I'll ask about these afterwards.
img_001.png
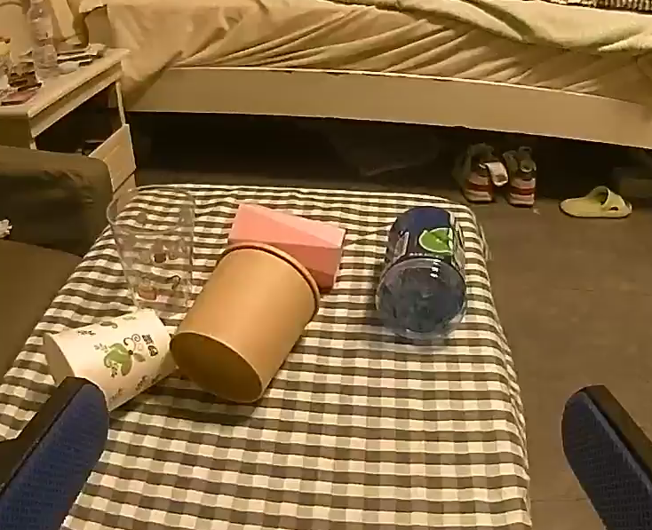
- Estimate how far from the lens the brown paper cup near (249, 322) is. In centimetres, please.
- It's roughly 36 cm from the lens.
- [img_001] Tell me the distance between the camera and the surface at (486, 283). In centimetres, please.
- Maybe 50 cm.
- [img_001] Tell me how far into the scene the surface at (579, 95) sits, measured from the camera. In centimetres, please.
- It's 134 cm away.
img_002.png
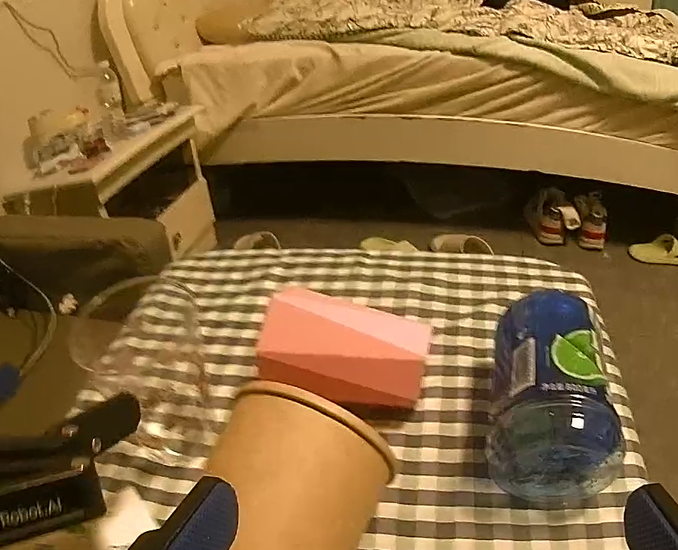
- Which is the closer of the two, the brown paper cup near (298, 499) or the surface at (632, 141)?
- The brown paper cup near (298, 499) is the nearer one.
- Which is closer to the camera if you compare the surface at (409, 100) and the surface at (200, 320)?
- The surface at (200, 320) is closer to the camera.
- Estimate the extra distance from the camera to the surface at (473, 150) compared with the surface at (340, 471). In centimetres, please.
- It's 104 cm farther away.
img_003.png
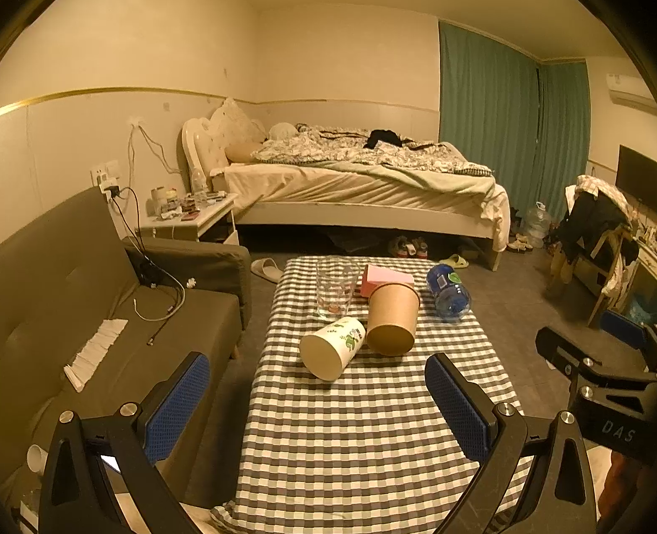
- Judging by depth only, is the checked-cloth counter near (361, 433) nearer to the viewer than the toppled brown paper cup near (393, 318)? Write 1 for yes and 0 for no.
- 1
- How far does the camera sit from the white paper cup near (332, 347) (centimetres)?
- About 31 cm from the camera.
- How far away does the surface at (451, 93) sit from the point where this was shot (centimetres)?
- Around 227 cm.
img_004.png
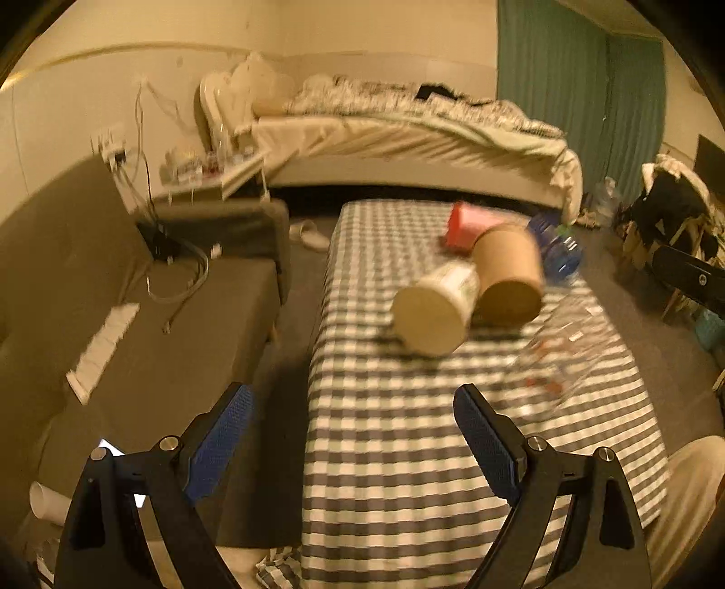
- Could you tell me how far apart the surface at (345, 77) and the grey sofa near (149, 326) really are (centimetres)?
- I get 209 cm.
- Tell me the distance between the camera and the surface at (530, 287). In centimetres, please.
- Roughly 23 cm from the viewpoint.
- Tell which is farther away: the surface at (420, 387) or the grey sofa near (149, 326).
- It's the grey sofa near (149, 326).
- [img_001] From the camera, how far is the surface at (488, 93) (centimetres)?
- Maybe 139 cm.
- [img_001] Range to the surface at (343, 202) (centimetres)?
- Looks like 61 cm.
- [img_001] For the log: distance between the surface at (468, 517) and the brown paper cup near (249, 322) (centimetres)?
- approx 19 cm
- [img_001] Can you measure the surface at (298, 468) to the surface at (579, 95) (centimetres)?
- Approximately 136 cm.
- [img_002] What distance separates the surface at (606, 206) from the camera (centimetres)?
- The depth is 137 cm.
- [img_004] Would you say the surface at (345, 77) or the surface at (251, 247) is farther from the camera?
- That would be the surface at (345, 77).
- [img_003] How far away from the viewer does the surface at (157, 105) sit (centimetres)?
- It's about 97 cm away.
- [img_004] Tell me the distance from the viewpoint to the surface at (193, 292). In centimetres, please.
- Close to 64 cm.
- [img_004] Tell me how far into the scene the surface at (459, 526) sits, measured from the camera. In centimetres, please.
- The camera is 14 cm from the surface at (459, 526).
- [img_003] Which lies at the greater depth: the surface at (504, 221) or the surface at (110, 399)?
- The surface at (504, 221) is the more distant one.
